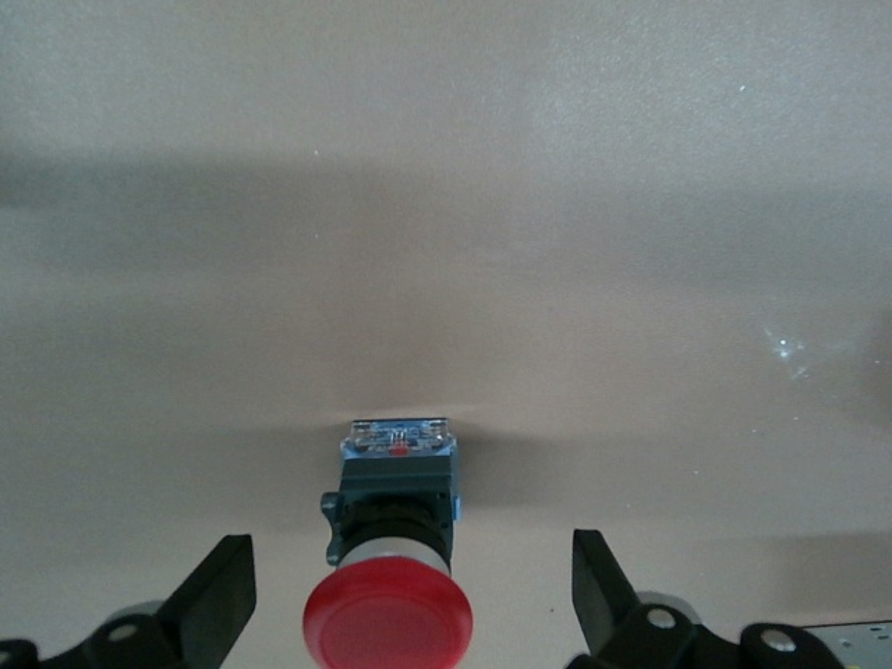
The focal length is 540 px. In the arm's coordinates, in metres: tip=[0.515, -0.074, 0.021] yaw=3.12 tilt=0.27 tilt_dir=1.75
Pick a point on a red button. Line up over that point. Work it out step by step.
Red button: pixel (389, 613)
Spot straight below the gripper: (416, 481)
Offset right in the image ≈ -0.005 m
Offset up in the image ≈ 0.018 m (as if seen from straight overhead; perspective puts the point's pixel below the landing spot)
Image right, in the arm's axes = (cos(yaw), sin(yaw)) = (cos(3.12), sin(3.12)) = (-1.000, 0.022)
Image up, in the arm's axes = (-sin(yaw), cos(yaw)) = (-0.022, -1.000)
Move = offset right × image right + offset up × image up = -0.005 × (-1.000, 0.022) + 0.018 × (-0.022, -1.000) = (0.005, -0.018) m
Goal = tip + move = (0.515, -0.074) + (0.005, -0.018) = (0.520, -0.092) m
Length of the move = √(0.005² + (-0.018)²) = 0.019 m
Lined up already (within 0.02 m)? 0.019 < 0.02, so yes
